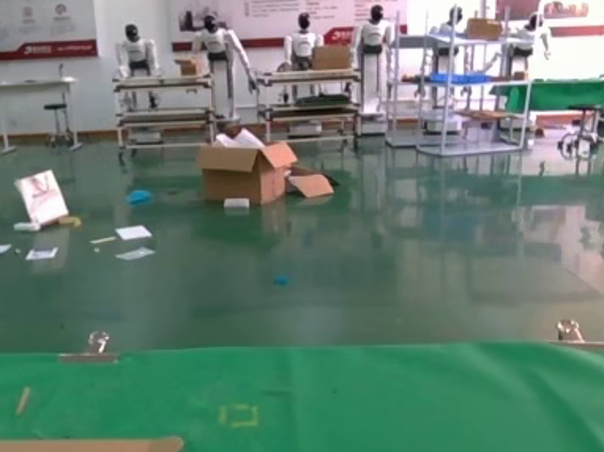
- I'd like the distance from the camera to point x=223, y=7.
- 6.845 metres
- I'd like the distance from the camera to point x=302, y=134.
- 7.027 metres
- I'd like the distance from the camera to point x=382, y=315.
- 2.836 metres
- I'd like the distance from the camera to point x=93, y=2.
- 6.572 metres
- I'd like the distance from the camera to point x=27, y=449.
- 0.555 metres
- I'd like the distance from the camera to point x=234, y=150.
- 4.179 metres
